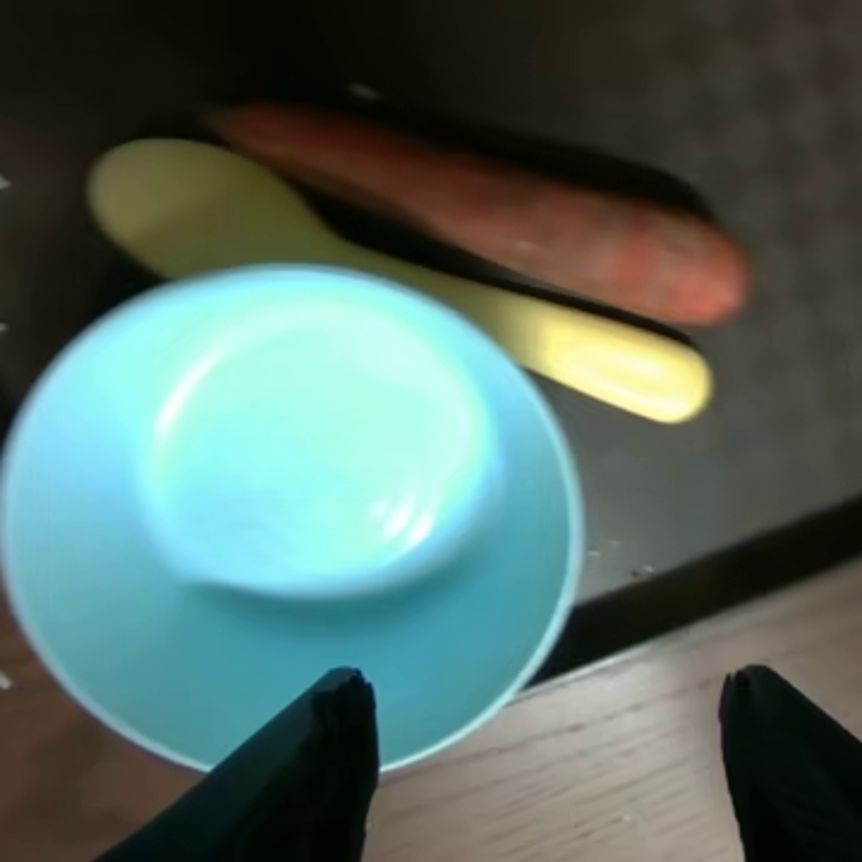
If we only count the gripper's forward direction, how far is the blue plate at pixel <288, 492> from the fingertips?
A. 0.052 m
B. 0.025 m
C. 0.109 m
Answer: C.
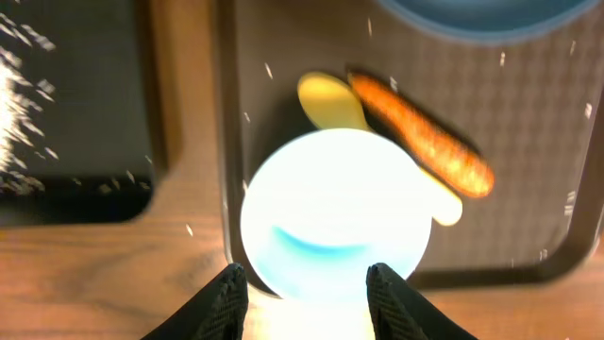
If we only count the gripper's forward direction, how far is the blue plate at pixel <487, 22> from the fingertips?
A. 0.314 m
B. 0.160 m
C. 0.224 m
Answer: B.
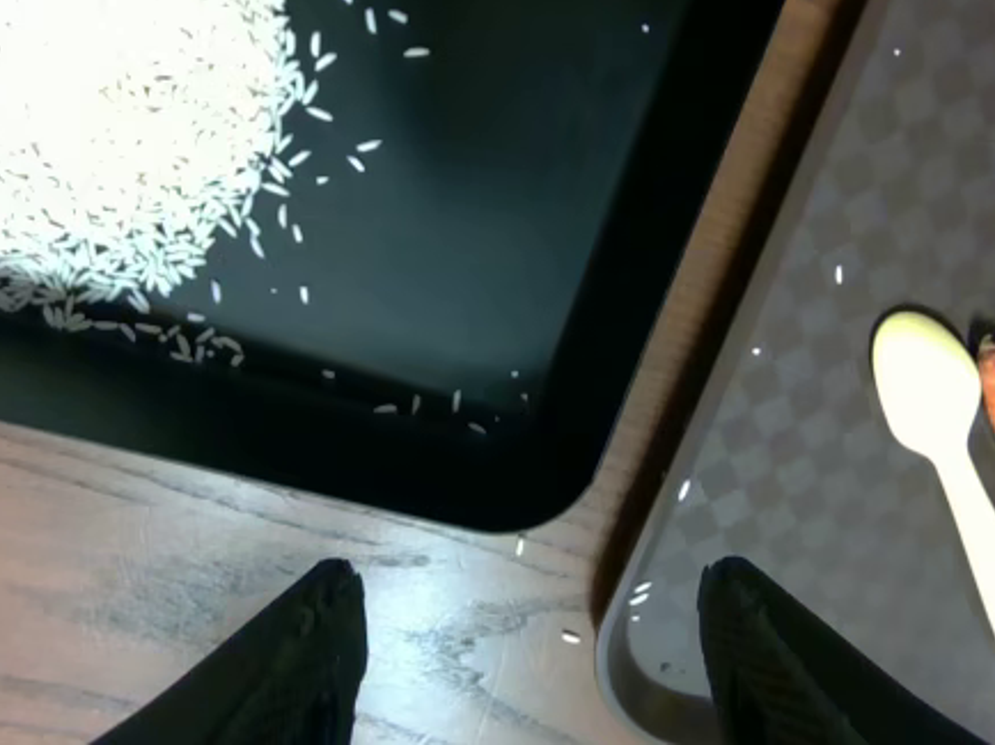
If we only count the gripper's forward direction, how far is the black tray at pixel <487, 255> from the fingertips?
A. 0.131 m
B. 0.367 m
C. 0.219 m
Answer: A.
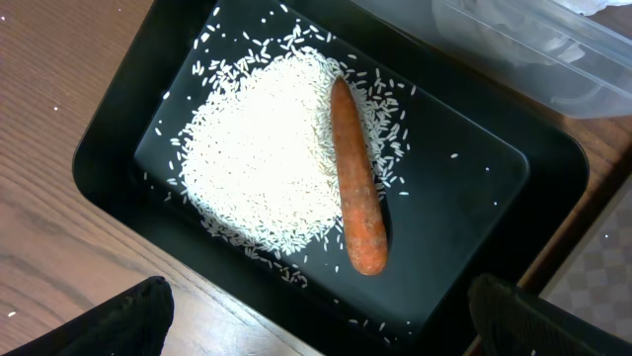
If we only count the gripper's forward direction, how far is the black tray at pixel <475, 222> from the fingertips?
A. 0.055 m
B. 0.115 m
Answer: B.
